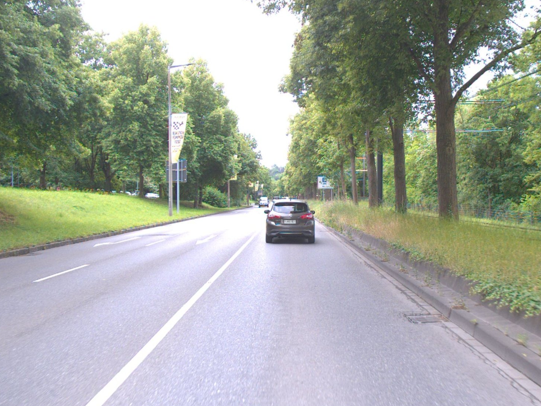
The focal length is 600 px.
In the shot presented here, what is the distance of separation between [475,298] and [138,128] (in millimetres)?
51149

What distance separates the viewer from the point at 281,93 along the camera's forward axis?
84.1 feet

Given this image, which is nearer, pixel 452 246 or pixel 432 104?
pixel 452 246

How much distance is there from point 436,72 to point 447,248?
27.6 ft

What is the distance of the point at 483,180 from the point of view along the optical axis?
55.2 metres

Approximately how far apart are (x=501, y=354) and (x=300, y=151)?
58075mm

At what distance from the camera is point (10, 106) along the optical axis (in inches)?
992

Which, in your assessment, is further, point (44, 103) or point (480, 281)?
point (44, 103)

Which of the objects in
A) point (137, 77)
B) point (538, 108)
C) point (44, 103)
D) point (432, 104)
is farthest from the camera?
point (137, 77)

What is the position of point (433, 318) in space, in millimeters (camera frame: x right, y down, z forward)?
(2191, 1474, 7933)

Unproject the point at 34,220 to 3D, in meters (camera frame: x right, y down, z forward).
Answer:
(-10.77, 0.74, 28.00)

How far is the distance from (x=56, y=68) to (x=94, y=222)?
8886mm

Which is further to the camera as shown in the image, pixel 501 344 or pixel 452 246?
pixel 452 246

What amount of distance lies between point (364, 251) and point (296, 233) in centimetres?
378

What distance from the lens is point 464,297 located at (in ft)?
27.3

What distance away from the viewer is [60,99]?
2430 centimetres

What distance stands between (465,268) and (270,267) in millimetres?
5996

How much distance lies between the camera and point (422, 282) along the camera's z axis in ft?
33.7

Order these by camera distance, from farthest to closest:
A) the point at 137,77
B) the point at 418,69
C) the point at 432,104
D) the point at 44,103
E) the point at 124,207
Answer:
the point at 137,77, the point at 124,207, the point at 44,103, the point at 432,104, the point at 418,69

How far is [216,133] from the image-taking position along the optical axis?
7051 centimetres

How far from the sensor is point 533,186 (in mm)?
51454

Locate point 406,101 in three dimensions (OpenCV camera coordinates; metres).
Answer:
(4.29, -3.07, 18.65)

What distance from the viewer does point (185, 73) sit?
235ft
